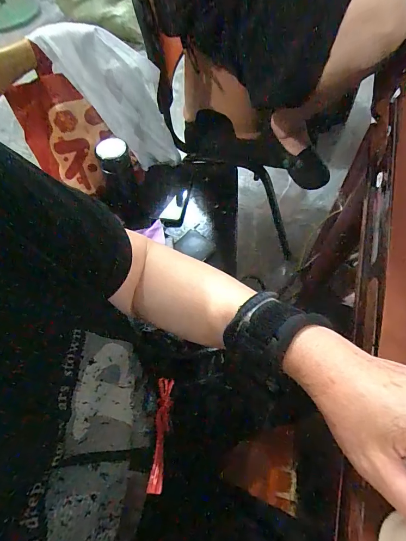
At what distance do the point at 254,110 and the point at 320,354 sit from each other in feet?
2.36

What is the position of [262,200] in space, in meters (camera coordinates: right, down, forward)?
(0.257, -0.306, 1.406)

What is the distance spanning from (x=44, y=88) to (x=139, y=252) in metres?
0.55

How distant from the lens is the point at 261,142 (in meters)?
0.91

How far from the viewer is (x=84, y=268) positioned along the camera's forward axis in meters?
0.40

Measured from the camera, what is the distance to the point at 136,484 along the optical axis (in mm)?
296

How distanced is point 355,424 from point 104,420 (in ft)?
0.66

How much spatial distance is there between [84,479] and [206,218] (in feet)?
1.95

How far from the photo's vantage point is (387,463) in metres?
0.18

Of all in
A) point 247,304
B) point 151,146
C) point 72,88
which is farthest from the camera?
point 151,146

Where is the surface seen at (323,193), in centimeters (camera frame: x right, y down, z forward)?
(47.5, -30.5, 128.1)

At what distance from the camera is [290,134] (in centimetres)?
78.1

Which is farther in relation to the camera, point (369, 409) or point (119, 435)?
point (119, 435)

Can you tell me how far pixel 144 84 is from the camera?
2.554 feet

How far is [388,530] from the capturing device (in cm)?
19.4

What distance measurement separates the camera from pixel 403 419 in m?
0.18

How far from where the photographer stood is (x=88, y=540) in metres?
0.24

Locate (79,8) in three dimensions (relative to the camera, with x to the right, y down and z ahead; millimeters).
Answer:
(-817, -1736, 2144)

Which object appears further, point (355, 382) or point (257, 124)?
point (257, 124)

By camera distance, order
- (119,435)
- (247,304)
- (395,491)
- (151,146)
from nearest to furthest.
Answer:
1. (395,491)
2. (247,304)
3. (119,435)
4. (151,146)

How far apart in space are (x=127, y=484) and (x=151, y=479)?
35mm

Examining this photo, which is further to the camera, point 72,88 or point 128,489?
point 72,88

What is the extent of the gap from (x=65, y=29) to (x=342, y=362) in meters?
0.79
